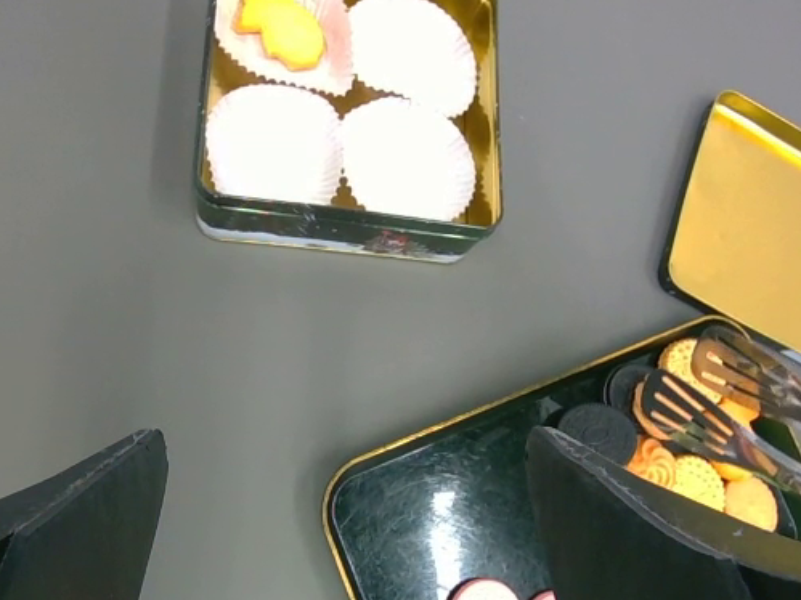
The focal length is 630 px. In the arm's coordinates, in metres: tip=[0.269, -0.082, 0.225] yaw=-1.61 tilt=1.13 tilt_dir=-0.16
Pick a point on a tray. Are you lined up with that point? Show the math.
Tray: at (426, 514)
Spot straight below the gripper: (254, 487)
Gap right in the image ≈ 0.099 m
Gap up in the image ≈ -0.013 m
Image right, in the arm's axes = (cos(yaw), sin(yaw)) = (cos(-1.61), sin(-1.61)) = (-0.039, -0.999)
Image up, in the arm's axes = (-sin(yaw), cos(yaw)) = (0.999, -0.039)
Move = gap right × image right + gap up × image up = 0.099 × (-0.039, -0.999) + (-0.013) × (0.999, -0.039) = (-0.017, -0.098) m
Goal = tip + move = (0.269, -0.082) + (-0.017, -0.098) = (0.252, -0.180) m
Distance to move = √((-0.017)² + (-0.098)²) = 0.099 m
Lined up (within 0.02 m)? 0.099 ≥ 0.02, so no
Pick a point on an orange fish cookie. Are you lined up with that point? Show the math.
Orange fish cookie: at (650, 462)
Spot straight below the gripper: (254, 487)
Gap right in the image ≈ 0.233 m
Gap up in the image ≈ 0.016 m
Image right, in the arm's axes = (cos(yaw), sin(yaw)) = (cos(-1.61), sin(-1.61)) = (-0.039, -0.999)
Image up, in the arm's axes = (-sin(yaw), cos(yaw)) = (0.999, -0.039)
Move = gap right × image right + gap up × image up = 0.233 × (-0.039, -0.999) + 0.016 × (0.999, -0.039) = (0.007, -0.233) m
Goal = tip + move = (0.269, -0.082) + (0.007, -0.233) = (0.276, -0.315) m
Distance to move = √(0.007² + (-0.233)²) = 0.233 m
Lined up (within 0.02 m)? 0.233 ≥ 0.02, so no
